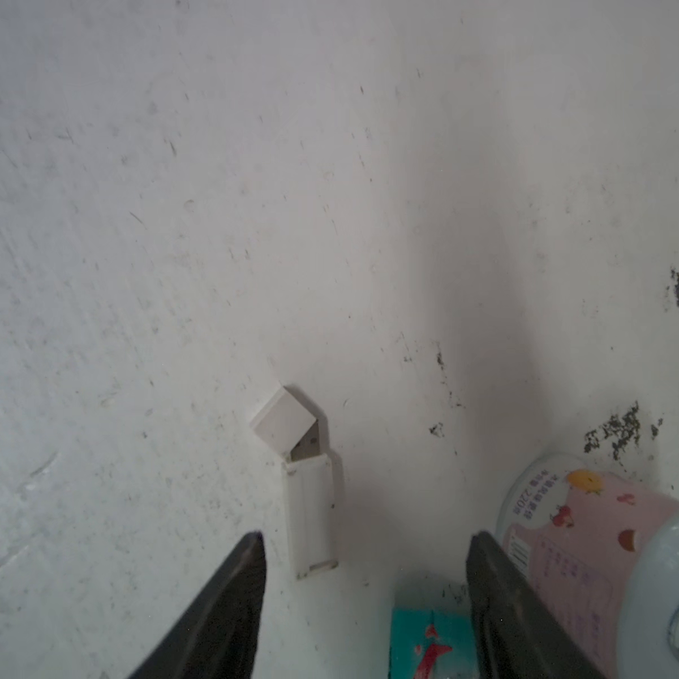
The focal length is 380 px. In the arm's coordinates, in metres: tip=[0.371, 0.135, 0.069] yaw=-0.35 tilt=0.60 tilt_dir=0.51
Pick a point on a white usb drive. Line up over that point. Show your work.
White usb drive: at (309, 516)
Where the gripper would land: (315, 483)
Offset right in the picture ~ -0.002 m
Offset up in the picture ~ -0.012 m
Picture right, in the arm's axes = (cos(yaw), sin(yaw)) = (cos(-0.35), sin(-0.35)) = (0.939, -0.343)
Picture up, in the arm's axes = (-sin(yaw), cos(yaw)) = (0.343, 0.939)
Move = offset right * picture right + offset up * picture up = -0.002 * (0.939, -0.343) + (-0.012) * (0.343, 0.939) = (-0.006, -0.011) m
Target = tip + move = (0.371, 0.135) + (-0.006, -0.011) = (0.365, 0.124) m
Distance to move = sqrt((-0.006)**2 + (-0.011)**2) = 0.013 m
Lined up to begin with (within 0.02 m)? 0.013 < 0.02, so yes
